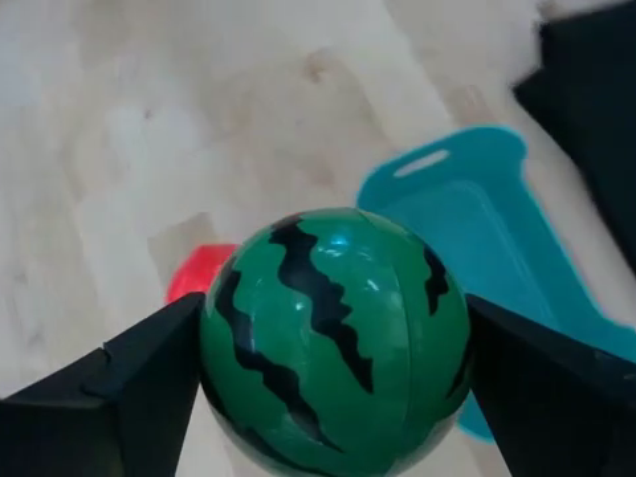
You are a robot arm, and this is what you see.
In the pointing direction, the distance still to close between the jaws and the teal container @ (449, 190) is 18.9 cm.
The TCP must translate sideways to align with the teal container, by 9.1 cm right.
